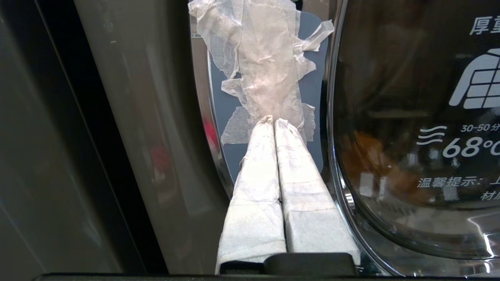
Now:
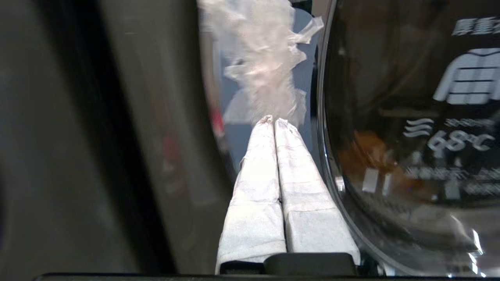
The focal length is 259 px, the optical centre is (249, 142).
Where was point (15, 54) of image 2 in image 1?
out of view
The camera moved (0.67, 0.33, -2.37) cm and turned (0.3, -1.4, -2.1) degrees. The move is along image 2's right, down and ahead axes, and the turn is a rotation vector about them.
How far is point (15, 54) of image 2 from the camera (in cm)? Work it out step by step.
Match in image 1: out of view, so can't triangulate
Depth: about 19.3 cm
